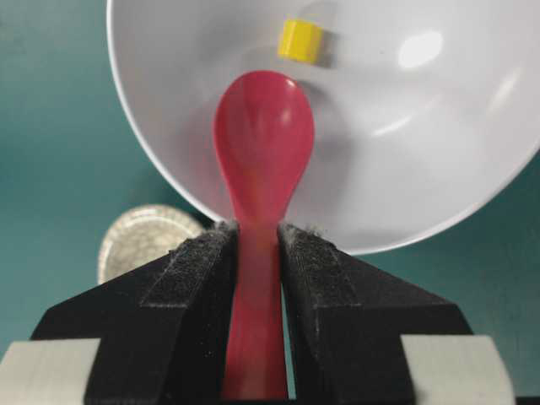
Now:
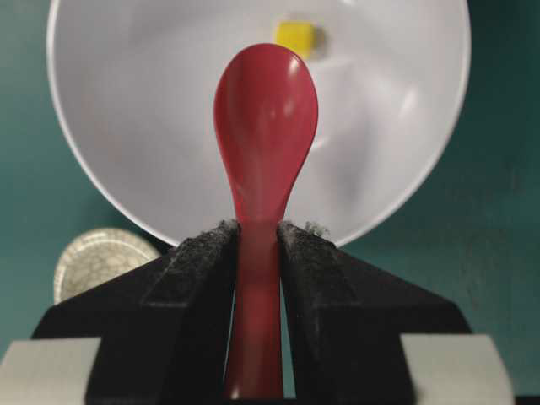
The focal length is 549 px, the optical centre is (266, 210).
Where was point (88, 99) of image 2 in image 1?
[146, 60]
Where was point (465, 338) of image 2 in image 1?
on the gripper
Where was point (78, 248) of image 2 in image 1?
[125, 224]
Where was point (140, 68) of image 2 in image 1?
[206, 31]
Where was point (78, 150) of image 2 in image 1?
[132, 115]
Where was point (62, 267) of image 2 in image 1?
[109, 242]
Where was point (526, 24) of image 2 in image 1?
out of view
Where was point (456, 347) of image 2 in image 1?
on the gripper
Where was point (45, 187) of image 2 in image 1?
[97, 156]
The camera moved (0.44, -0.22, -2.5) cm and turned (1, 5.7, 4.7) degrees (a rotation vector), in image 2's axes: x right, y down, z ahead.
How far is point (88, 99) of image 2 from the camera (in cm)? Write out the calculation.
Same point in image 1: (146, 60)
Lens distortion: small
Corrected for the turn = (146, 60) rotated by (-1, -5.7, -4.7) degrees = (76, 79)
Disparity in y = 79 - 99 = -20 px
Pixels from centre = 79 - 210 = -131 px
Depth = (focal length * move down - pixels from centre * move ahead) / disparity = (549 * (-0.22) - (-131) * (-2.5)) / (-20) = (-120.78 - 327.5) / (-20) = -448.28 / (-20) = 22.4 cm
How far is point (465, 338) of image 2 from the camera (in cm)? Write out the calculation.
Same point in image 1: it moves with the camera, so can't triangulate
Estimated depth ~ 7.9 cm
